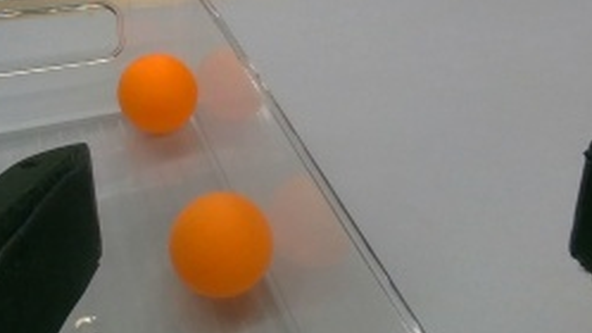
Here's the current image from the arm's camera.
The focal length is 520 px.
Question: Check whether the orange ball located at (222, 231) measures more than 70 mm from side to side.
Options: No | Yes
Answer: No

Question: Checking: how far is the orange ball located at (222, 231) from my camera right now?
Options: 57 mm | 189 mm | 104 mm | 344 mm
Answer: 189 mm

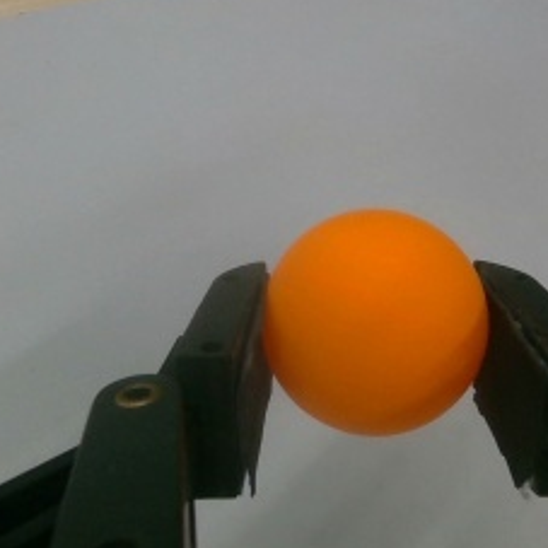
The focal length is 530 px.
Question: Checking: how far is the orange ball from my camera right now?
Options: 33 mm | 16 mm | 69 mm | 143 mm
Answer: 69 mm

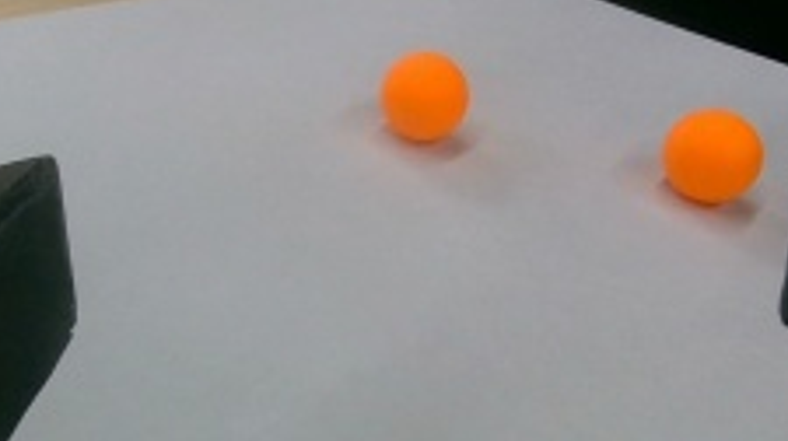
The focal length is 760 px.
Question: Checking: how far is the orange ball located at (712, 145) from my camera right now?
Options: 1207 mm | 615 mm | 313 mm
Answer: 313 mm

